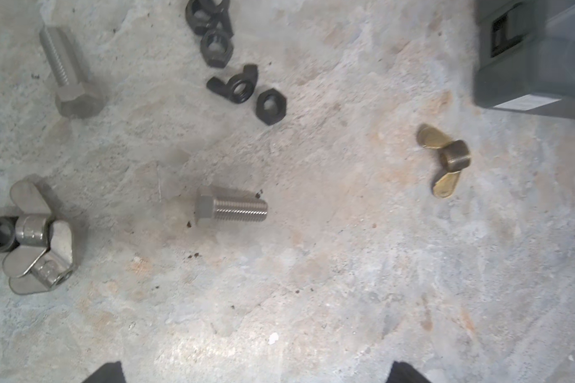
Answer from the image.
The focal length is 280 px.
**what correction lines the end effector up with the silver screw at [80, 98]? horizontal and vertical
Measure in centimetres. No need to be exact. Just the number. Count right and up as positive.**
(-10, 7)

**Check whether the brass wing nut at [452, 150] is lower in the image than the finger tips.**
no

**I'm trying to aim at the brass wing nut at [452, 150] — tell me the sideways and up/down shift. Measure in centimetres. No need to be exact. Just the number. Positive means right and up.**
(16, 3)

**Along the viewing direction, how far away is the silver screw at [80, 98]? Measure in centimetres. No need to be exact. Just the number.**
17

